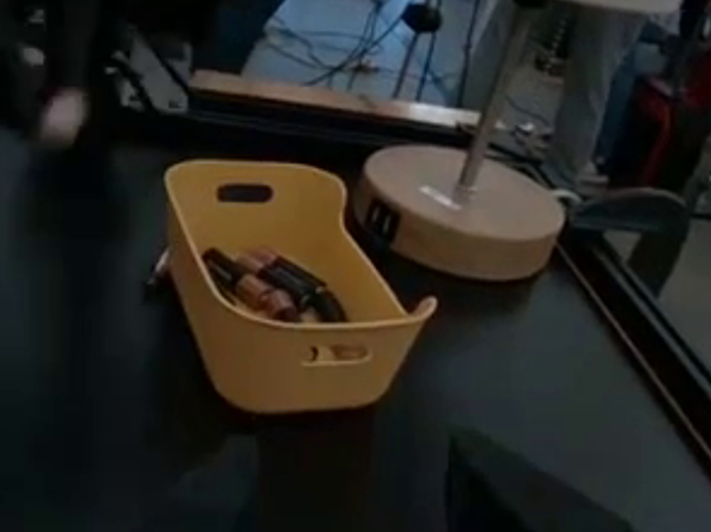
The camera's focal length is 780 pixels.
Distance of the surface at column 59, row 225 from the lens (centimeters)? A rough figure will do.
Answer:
about 45 centimeters
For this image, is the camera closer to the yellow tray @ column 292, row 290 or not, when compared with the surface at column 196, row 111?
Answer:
yes
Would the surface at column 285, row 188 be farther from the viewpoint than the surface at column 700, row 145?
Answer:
no
